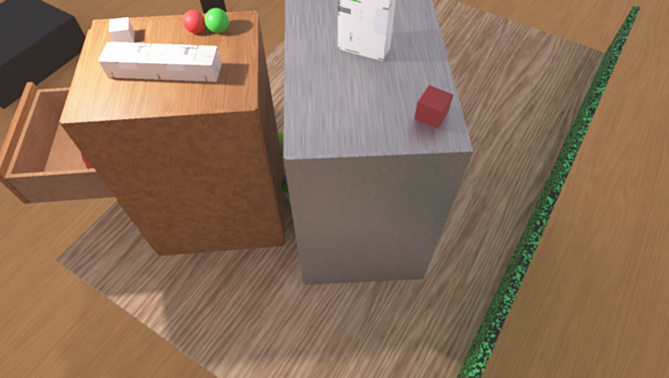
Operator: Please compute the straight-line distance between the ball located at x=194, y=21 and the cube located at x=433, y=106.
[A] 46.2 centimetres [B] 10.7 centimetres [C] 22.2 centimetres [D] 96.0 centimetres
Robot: A
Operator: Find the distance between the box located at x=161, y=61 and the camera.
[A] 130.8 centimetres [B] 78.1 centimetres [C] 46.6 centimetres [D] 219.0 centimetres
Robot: B
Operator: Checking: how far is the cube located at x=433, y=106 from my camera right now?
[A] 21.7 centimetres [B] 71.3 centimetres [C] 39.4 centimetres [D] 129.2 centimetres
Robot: B
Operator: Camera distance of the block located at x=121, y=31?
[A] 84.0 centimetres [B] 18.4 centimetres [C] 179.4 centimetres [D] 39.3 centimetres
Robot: A
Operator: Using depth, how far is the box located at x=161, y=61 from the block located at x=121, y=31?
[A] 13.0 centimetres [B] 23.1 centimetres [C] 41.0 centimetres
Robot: A
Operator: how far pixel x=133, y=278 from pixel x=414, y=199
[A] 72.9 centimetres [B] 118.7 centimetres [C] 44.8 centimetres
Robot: A
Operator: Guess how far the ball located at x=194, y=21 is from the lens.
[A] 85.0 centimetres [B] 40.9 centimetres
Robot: A
